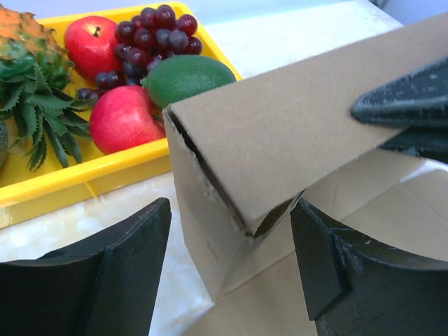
Using clock directions with 12 straight ahead, is the red apple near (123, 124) nearer 9 o'clock or 3 o'clock for someone in front of the camera facing it?
3 o'clock.
Drag the red apple horizontally toward the nearest side edge of the frame. Which of its sides is at the front, right or left?
Left.
